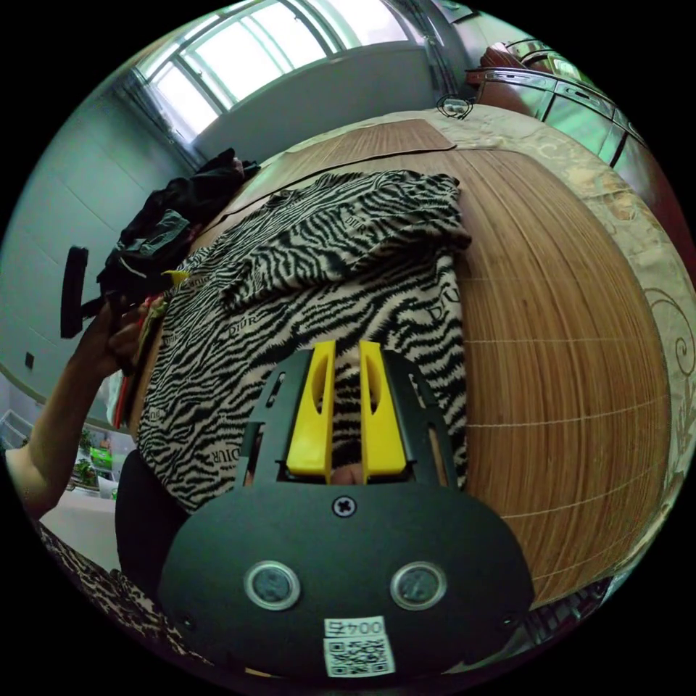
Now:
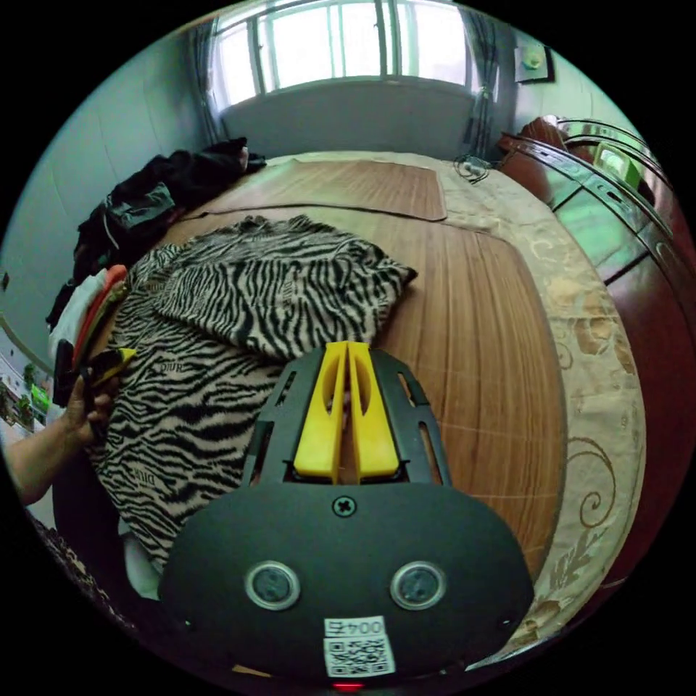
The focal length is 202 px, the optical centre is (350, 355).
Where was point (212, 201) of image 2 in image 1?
[225, 208]
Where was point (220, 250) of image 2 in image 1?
[256, 228]
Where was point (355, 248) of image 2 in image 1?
[392, 175]
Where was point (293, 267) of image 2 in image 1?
[344, 208]
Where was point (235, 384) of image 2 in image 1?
[325, 306]
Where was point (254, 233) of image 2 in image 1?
[285, 203]
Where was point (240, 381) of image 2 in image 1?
[330, 301]
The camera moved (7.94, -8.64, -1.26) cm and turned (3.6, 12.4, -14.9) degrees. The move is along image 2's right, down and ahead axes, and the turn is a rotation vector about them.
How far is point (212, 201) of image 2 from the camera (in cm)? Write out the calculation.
In image 1: (225, 208)
Lens distortion: too large to triangulate
Estimated depth ≈ 58.8 cm
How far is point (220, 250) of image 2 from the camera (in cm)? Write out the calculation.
In image 1: (256, 228)
Lens distortion: too large to triangulate
Estimated depth ≈ 37.1 cm
